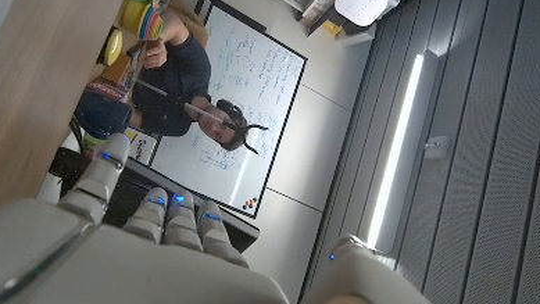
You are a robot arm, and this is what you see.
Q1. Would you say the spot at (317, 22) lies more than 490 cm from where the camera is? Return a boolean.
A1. false

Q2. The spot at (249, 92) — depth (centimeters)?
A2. 213.3 cm

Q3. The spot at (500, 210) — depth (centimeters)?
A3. 138.9 cm

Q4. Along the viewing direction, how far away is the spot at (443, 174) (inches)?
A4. 66.9 in

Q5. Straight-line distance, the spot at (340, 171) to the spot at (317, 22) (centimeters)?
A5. 109.3 cm

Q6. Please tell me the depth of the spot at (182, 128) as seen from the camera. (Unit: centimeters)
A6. 161.1 cm

